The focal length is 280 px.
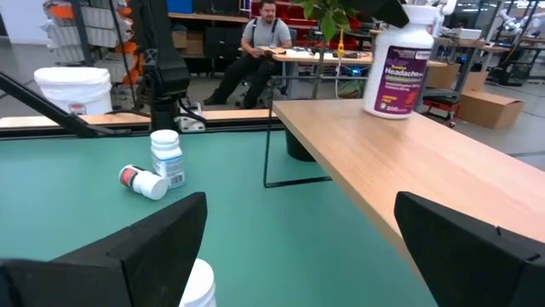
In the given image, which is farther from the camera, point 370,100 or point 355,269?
point 370,100

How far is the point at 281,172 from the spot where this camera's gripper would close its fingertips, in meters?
0.387

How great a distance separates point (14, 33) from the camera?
3756 mm

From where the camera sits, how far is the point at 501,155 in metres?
0.277

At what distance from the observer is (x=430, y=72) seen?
298.1cm

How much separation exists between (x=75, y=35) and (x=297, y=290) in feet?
8.307

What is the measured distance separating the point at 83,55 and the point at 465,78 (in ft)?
12.628

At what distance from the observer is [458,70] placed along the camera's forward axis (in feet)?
10.479

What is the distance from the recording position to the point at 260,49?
2.442 m

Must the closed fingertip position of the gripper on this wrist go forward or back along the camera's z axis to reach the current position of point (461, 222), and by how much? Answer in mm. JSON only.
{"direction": "back", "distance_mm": 33}

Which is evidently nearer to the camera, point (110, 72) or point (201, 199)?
point (201, 199)

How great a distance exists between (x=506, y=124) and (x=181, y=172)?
4032 mm

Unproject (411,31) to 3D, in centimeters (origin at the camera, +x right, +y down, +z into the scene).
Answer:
(15.4, -13.8, 30.6)

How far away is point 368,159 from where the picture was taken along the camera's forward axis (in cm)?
25.2

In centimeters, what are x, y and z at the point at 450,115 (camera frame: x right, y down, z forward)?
(213.5, -46.9, 331.3)

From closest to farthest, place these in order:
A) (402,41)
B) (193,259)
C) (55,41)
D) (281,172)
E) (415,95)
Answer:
(193,259), (402,41), (415,95), (281,172), (55,41)

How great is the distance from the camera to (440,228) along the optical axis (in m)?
0.081

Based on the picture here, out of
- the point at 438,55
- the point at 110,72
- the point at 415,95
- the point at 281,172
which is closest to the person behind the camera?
the point at 415,95

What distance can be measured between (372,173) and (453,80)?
3.715m

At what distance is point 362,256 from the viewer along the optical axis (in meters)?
0.339

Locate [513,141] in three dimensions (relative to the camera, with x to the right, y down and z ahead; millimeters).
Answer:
(2536, -140, 2891)

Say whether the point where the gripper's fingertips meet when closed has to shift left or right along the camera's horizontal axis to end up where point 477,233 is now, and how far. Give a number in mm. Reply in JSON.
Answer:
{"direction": "right", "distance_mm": 41}

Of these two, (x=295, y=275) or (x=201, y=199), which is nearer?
(x=201, y=199)

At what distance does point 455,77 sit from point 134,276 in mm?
3921

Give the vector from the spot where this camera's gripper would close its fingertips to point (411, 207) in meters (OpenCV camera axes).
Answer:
(0.037, 0.000, -0.014)

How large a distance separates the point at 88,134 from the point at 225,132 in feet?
0.873

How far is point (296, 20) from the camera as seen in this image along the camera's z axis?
3.630m
